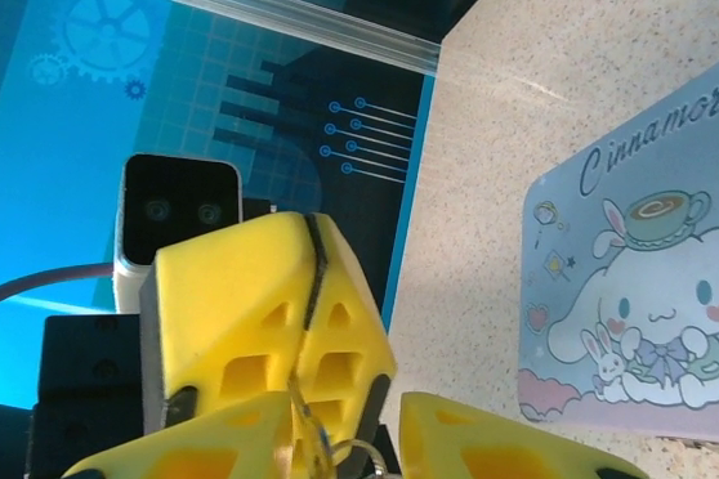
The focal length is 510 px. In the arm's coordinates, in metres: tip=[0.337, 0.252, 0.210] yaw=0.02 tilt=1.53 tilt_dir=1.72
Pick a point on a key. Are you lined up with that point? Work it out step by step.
Key: at (320, 453)
Going straight down, the gripper lands at: (345, 416)
Error right in the image ≈ -0.024 m
Error up in the image ≈ 0.007 m (measured parallel to the ground, though from here the point appears below the landing spot)
Image right, in the arm's axes = (cos(yaw), sin(yaw)) = (cos(0.02), sin(0.02)) = (1.000, 0.020)
Image up, in the arm's axes = (-sin(yaw), cos(yaw)) = (-0.020, 1.000)
Move = error right × image right + error up × image up = -0.024 × (1.000, 0.020) + 0.007 × (-0.020, 1.000) = (-0.024, 0.007) m
New position = tip + move = (0.337, 0.252) + (-0.024, 0.007) = (0.313, 0.259) m
Distance to move = √((-0.024)² + 0.007²) = 0.025 m
Lined up (within 0.02 m)? 0.025 ≥ 0.02, so no
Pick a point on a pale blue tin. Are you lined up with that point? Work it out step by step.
Pale blue tin: at (646, 301)
Going straight down, the gripper lands at: (345, 416)
Error right in the image ≈ -0.010 m (measured parallel to the ground, though from here the point appears right of the landing spot)
Error up in the image ≈ 0.083 m
Image right, in the arm's axes = (cos(yaw), sin(yaw)) = (cos(0.02), sin(0.02)) = (1.000, 0.020)
Image up, in the arm's axes = (-sin(yaw), cos(yaw)) = (-0.020, 1.000)
Move = error right × image right + error up × image up = -0.010 × (1.000, 0.020) + 0.083 × (-0.020, 1.000) = (-0.012, 0.083) m
New position = tip + move = (0.337, 0.252) + (-0.012, 0.083) = (0.325, 0.335) m
Distance to move = √((-0.012)² + 0.083²) = 0.084 m
Lined up (within 0.02 m)? 0.084 ≥ 0.02, so no
